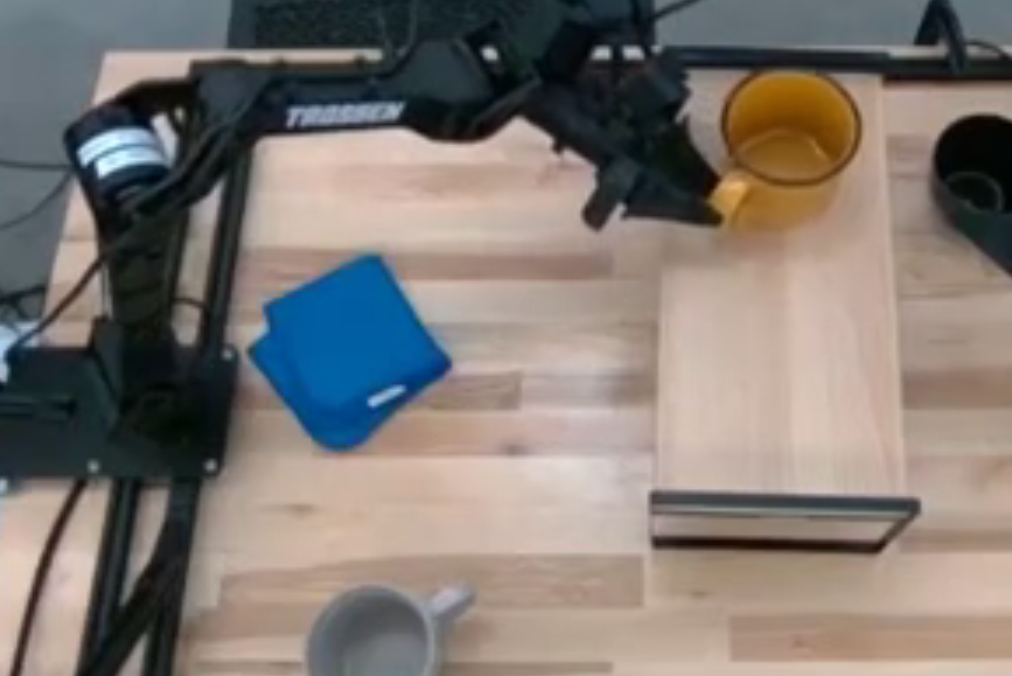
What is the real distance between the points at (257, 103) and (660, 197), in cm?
32.2
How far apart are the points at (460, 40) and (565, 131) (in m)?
0.109
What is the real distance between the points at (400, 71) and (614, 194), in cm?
18.1
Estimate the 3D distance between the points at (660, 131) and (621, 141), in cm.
6.1
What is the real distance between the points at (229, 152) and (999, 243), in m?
0.575
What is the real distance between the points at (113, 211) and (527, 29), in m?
0.318
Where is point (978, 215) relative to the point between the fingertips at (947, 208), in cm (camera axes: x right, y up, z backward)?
2.0, -0.6, 1.7
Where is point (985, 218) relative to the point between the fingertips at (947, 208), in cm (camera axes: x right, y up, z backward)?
2.5, -0.9, 1.9
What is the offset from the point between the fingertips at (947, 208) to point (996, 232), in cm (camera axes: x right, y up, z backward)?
3.3, -2.0, 2.1
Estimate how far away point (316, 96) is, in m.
0.760
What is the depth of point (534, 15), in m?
0.843
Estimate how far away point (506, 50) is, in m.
0.862
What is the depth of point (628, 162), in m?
0.846
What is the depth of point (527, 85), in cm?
85.6
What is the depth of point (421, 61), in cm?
83.2
